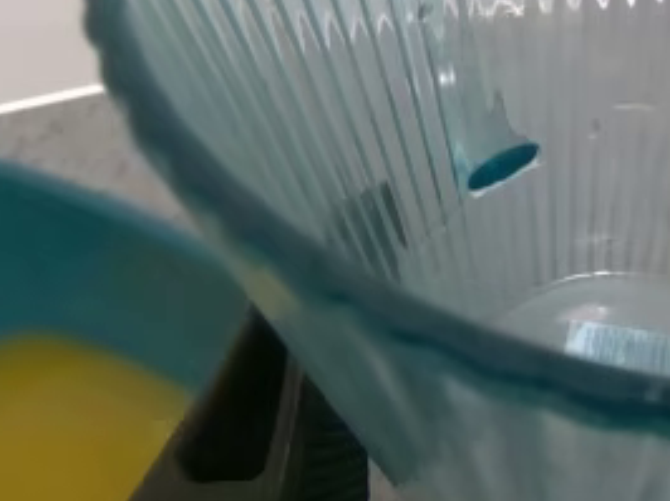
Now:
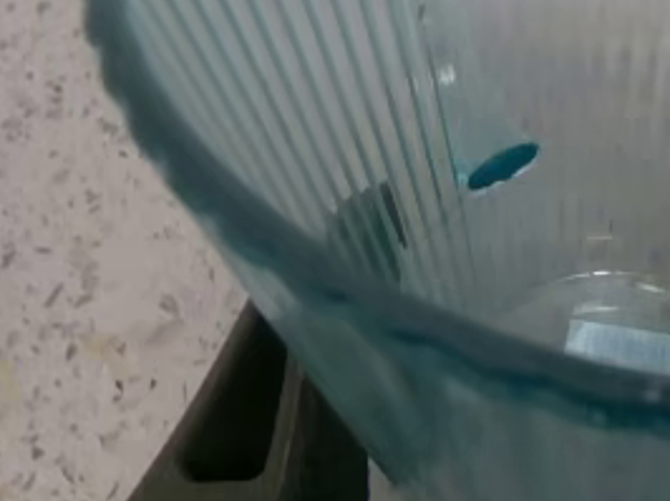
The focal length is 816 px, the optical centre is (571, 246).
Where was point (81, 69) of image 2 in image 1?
hidden
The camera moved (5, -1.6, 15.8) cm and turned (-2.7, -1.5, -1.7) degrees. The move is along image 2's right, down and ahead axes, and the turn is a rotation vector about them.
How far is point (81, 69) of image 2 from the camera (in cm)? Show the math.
In image 1: hidden, so can't triangulate
Depth ≈ 19.8 cm
